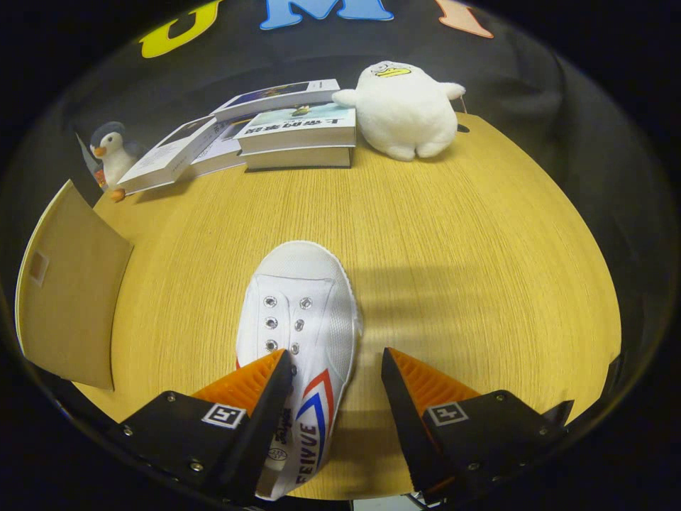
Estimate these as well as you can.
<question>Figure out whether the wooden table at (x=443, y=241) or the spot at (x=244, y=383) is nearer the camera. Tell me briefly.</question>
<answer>The spot at (x=244, y=383), it seems.</answer>
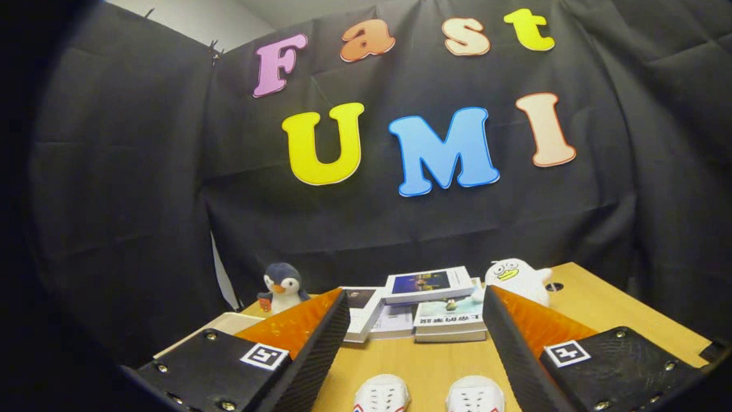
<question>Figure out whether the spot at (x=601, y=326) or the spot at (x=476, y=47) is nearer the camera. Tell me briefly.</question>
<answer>The spot at (x=601, y=326), it seems.</answer>
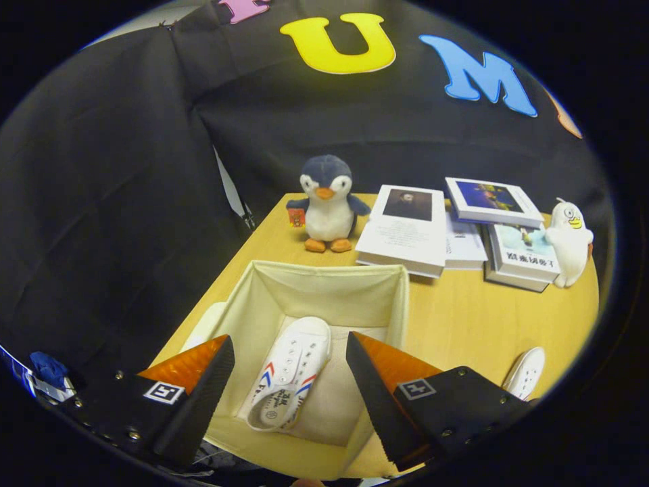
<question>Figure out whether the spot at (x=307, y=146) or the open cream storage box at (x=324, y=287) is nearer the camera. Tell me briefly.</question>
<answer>The open cream storage box at (x=324, y=287), it seems.</answer>
